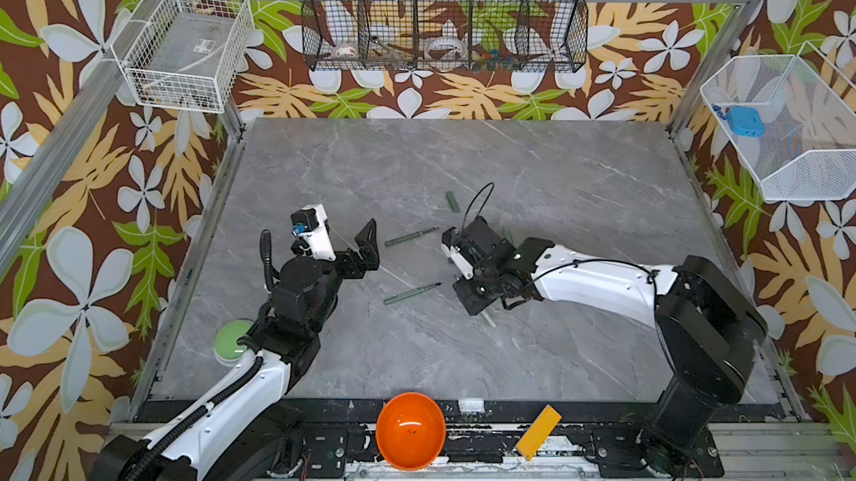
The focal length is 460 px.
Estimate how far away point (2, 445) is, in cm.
57.8
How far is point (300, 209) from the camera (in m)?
0.71
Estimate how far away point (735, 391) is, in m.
0.46
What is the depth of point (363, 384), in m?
0.83
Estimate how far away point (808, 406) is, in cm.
83.3
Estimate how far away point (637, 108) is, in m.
1.22
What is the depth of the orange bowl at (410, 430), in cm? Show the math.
Physical span: about 11.4 cm
Edge pixels: (384, 403), (437, 456)
Span in pixels = sqrt((437 - 384)^2 + (456 - 403)^2) = 75 px
Distance = focal length * physical span / span in pixels = 460 * 11.4 / 75 = 69.9 cm
